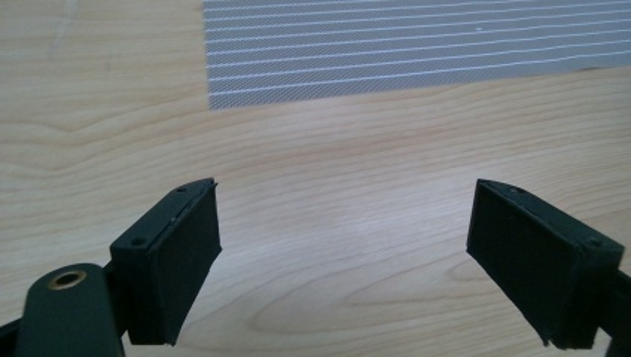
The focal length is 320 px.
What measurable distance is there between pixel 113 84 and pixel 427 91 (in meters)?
0.20

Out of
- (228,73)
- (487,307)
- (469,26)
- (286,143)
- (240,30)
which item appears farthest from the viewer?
(469,26)

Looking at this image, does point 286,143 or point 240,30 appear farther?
point 240,30

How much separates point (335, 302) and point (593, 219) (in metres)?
0.14

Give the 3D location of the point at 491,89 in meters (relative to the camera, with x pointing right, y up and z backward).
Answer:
(0.118, 0.058, -0.213)

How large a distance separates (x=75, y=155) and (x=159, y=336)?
144 millimetres

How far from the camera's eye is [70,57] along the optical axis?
20.6cm

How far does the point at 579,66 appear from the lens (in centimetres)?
23.3

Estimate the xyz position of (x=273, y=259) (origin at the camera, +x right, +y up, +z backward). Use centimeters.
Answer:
(-1.9, -3.7, -14.7)

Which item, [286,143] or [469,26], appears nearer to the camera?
[286,143]

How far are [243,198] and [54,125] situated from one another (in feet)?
0.38

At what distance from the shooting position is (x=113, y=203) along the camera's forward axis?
156 millimetres

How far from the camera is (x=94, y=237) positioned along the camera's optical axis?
147 millimetres

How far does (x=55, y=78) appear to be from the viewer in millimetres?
196

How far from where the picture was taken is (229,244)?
14.9 cm

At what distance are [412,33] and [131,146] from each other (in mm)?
205

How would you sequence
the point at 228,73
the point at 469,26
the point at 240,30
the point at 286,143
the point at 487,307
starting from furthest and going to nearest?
the point at 469,26
the point at 240,30
the point at 228,73
the point at 286,143
the point at 487,307

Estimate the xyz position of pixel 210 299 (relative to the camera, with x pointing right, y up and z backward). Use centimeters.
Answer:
(-4.4, -5.2, -13.6)

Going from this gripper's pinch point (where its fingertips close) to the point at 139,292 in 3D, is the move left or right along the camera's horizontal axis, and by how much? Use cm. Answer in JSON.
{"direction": "left", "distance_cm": 4.6}

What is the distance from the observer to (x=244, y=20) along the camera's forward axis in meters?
0.23

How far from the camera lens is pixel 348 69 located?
0.21m

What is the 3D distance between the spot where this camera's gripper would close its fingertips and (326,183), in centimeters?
5.7

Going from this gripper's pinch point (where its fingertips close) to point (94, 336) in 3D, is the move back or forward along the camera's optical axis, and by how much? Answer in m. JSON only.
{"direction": "back", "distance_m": 0.064}

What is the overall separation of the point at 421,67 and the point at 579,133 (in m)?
0.10

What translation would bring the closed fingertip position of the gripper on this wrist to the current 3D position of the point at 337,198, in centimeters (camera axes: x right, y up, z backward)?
(0.1, -0.4, -5.3)

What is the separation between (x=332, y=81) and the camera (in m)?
0.21

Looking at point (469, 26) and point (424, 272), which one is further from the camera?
point (469, 26)
